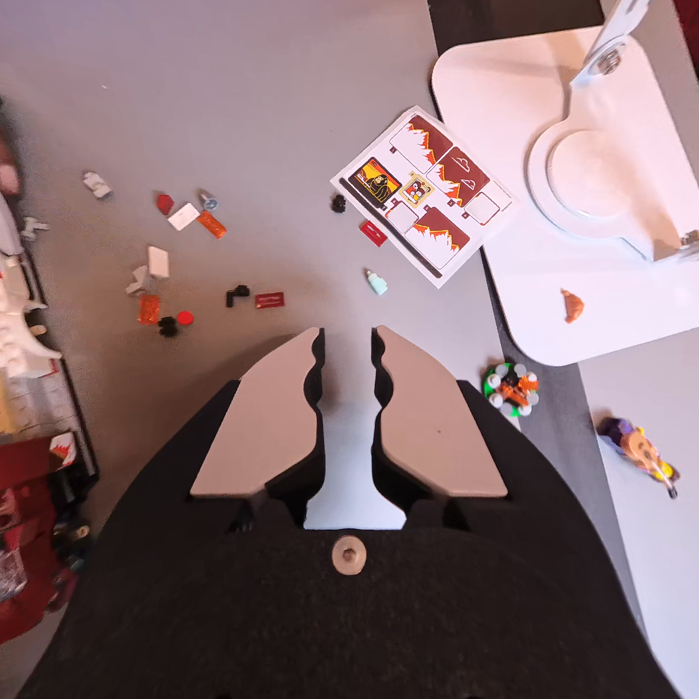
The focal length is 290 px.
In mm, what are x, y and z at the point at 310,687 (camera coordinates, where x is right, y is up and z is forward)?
(-5, -43, 37)

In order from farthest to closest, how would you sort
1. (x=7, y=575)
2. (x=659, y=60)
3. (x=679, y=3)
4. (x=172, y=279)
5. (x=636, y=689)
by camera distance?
(x=679, y=3)
(x=659, y=60)
(x=172, y=279)
(x=7, y=575)
(x=636, y=689)

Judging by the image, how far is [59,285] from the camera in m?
0.165

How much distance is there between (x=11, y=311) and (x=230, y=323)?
9.8 centimetres

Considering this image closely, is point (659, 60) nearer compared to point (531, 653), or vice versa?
point (531, 653)

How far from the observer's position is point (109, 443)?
0.519 feet

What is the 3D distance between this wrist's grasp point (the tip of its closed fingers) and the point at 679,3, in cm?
177.6

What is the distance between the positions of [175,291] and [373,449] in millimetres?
155

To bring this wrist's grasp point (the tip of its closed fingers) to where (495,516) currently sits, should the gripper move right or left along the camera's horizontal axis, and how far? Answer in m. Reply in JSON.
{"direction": "right", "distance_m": 0.030}

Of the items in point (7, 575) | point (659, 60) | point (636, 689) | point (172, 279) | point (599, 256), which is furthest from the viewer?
point (659, 60)

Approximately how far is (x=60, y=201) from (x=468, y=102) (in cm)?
26.3

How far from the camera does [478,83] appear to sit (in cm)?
20.1

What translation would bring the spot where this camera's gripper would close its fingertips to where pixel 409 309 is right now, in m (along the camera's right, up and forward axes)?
(0.038, 0.016, 0.038)

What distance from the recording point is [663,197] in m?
0.199

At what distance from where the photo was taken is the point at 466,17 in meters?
0.211

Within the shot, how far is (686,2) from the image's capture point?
0.959 m

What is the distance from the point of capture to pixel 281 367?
100mm

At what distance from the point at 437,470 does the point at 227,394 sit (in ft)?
0.206

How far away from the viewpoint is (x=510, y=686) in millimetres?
37

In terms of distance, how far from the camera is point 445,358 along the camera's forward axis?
181 mm

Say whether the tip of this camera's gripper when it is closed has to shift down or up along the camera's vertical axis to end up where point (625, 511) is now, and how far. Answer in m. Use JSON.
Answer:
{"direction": "down", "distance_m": 0.107}

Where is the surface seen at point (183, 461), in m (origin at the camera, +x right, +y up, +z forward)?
(-0.039, -0.026, 0.069)

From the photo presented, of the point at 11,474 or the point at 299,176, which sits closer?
the point at 11,474

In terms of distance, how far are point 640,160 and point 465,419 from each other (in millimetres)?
251

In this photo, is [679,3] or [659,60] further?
[679,3]

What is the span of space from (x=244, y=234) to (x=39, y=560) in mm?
180

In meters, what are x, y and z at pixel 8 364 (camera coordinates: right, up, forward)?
(-0.159, -0.007, 0.137)
